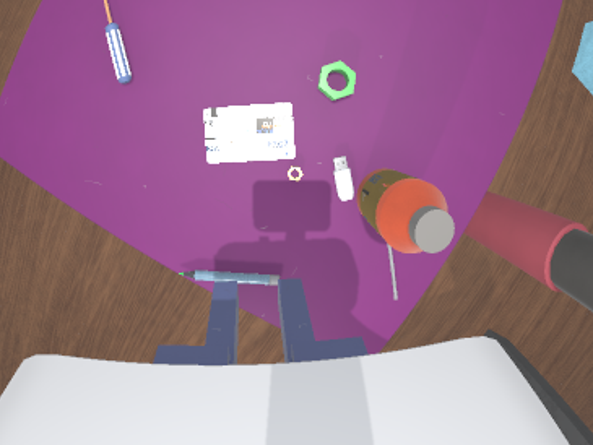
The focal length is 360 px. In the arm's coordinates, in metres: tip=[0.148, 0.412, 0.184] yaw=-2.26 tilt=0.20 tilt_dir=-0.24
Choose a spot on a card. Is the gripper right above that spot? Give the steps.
Card: pixel (249, 132)
Going straight down, the gripper lands at: (274, 186)
Error right in the picture ~ -0.022 m
Error up in the picture ~ 0.054 m
Picture right, in the arm's axes = (cos(yaw), sin(yaw)) = (cos(-2.26), sin(-2.26)) = (-0.636, -0.772)
Picture up, in the arm's axes = (-sin(yaw), cos(yaw)) = (0.772, -0.636)
Move = error right * picture right + error up * picture up = -0.022 * (-0.636, -0.772) + 0.054 * (0.772, -0.636) = (0.056, -0.017) m
Target = tip + move = (0.148, 0.412) + (0.056, -0.017) = (0.204, 0.395) m
Length of the move = sqrt(0.056**2 + (-0.017)**2) = 0.059 m
Lined up (within 0.02 m)? 0.059 >= 0.02, so no
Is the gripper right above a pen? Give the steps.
Pen: pixel (239, 276)
Going straight down, the gripper lands at: (274, 186)
Error right in the picture ~ -0.039 m
Error up in the picture ~ -0.090 m
Picture right, in the arm's axes = (cos(yaw), sin(yaw)) = (cos(-2.26), sin(-2.26)) = (-0.636, -0.772)
Picture up, in the arm's axes = (-sin(yaw), cos(yaw)) = (0.772, -0.636)
Move = error right * picture right + error up * picture up = -0.039 * (-0.636, -0.772) + (-0.090) * (0.772, -0.636) = (-0.045, 0.087) m
Target = tip + move = (0.148, 0.412) + (-0.045, 0.087) = (0.103, 0.499) m
Length of the move = sqrt((-0.045)**2 + 0.087**2) = 0.098 m
Lined up (within 0.02 m)? 0.098 >= 0.02, so no
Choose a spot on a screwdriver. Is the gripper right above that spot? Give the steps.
Screwdriver: pixel (116, 46)
Going straight down, the gripper lands at: (274, 186)
Error right in the picture ~ -0.152 m
Error up in the picture ~ 0.151 m
Picture right, in the arm's axes = (cos(yaw), sin(yaw)) = (cos(-2.26), sin(-2.26)) = (-0.636, -0.772)
Picture up, in the arm's axes = (-sin(yaw), cos(yaw)) = (0.772, -0.636)
Move = error right * picture right + error up * picture up = -0.152 * (-0.636, -0.772) + 0.151 * (0.772, -0.636) = (0.213, 0.021) m
Target = tip + move = (0.148, 0.412) + (0.213, 0.021) = (0.361, 0.433) m
Length of the move = sqrt(0.213**2 + 0.021**2) = 0.214 m
Lined up (within 0.02 m)? 0.214 >= 0.02, so no
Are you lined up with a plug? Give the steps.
Plug: pixel (343, 179)
Going straight down, the gripper lands at: (274, 186)
Error right in the picture ~ 0.066 m
Error up in the picture ~ 0.006 m
Picture right, in the arm's axes = (cos(yaw), sin(yaw)) = (cos(-2.26), sin(-2.26)) = (-0.636, -0.772)
Picture up, in the arm's axes = (-sin(yaw), cos(yaw)) = (0.772, -0.636)
Move = error right * picture right + error up * picture up = 0.066 * (-0.636, -0.772) + 0.006 * (0.772, -0.636) = (-0.037, -0.055) m
Target = tip + move = (0.148, 0.412) + (-0.037, -0.055) = (0.111, 0.357) m
Length of the move = sqrt((-0.037)**2 + (-0.055)**2) = 0.066 m
Lined up (within 0.02 m)? 0.066 >= 0.02, so no
